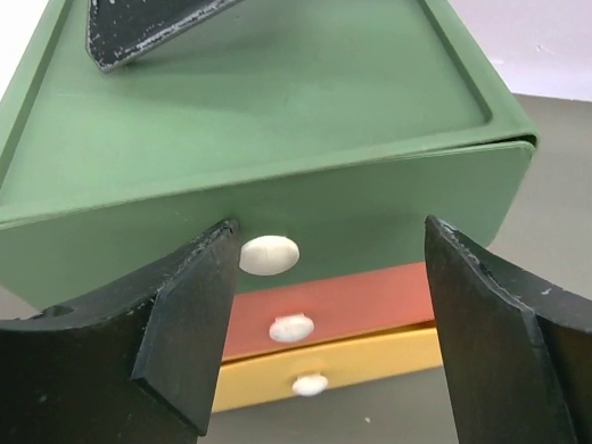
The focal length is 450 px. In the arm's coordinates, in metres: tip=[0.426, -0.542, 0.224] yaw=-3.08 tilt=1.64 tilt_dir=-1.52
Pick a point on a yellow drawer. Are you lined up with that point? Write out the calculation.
Yellow drawer: at (333, 380)
Spot straight below the gripper: (329, 228)
Error right in the picture ≈ -0.013 m
Error up in the picture ≈ 0.009 m (measured in the arm's xy plane; from this camera angle, the point appears below the landing spot)
Picture right, in the arm's axes = (cos(yaw), sin(yaw)) = (cos(-3.08), sin(-3.08)) = (-0.998, -0.062)
Picture up, in the arm's axes = (-sin(yaw), cos(yaw)) = (0.062, -0.998)
Move = error right × picture right + error up × picture up = -0.013 × (-0.998, -0.062) + 0.009 × (0.062, -0.998) = (0.014, -0.008) m
New position = tip + move = (0.426, -0.542) + (0.014, -0.008) = (0.440, -0.550) m
Distance to move = √(0.014² + (-0.008)²) = 0.016 m
Lined up (within 0.02 m)? 0.016 < 0.02, so yes
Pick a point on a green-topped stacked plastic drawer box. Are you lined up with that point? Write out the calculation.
Green-topped stacked plastic drawer box: at (298, 125)
Spot straight below the gripper: (329, 228)
Error right in the picture ≈ -0.008 m
Error up in the picture ≈ 0.028 m
Picture right, in the arm's axes = (cos(yaw), sin(yaw)) = (cos(-3.08), sin(-3.08)) = (-0.998, -0.062)
Picture up, in the arm's axes = (-sin(yaw), cos(yaw)) = (0.062, -0.998)
Move = error right × picture right + error up × picture up = -0.008 × (-0.998, -0.062) + 0.028 × (0.062, -0.998) = (0.010, -0.027) m
New position = tip + move = (0.426, -0.542) + (0.010, -0.027) = (0.436, -0.569) m
Distance to move = √(0.010² + (-0.027)²) = 0.029 m
Lined up (within 0.02 m)? 0.029 ≥ 0.02, so no
